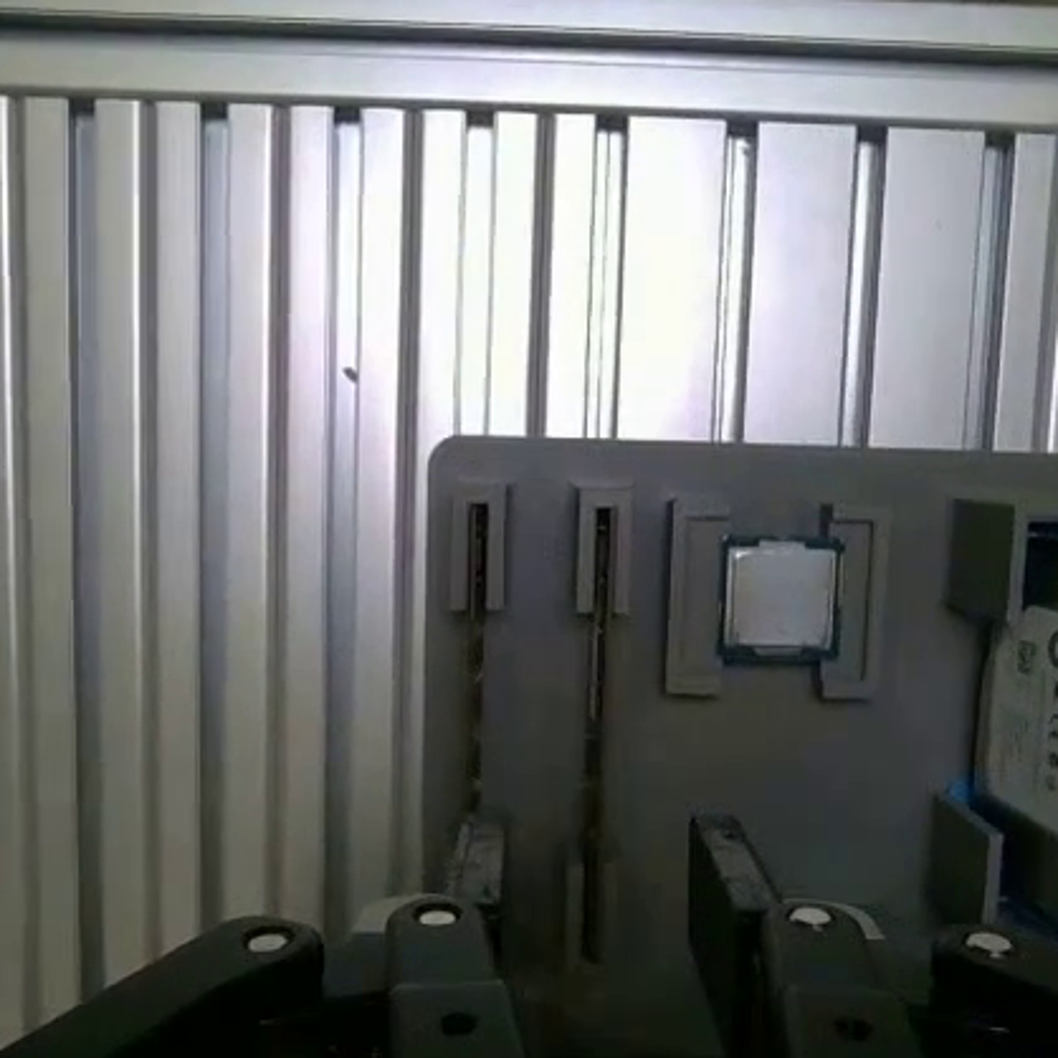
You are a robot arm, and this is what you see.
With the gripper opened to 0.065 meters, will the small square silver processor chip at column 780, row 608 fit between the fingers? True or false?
True.
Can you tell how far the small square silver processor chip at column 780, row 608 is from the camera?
0.296 meters.
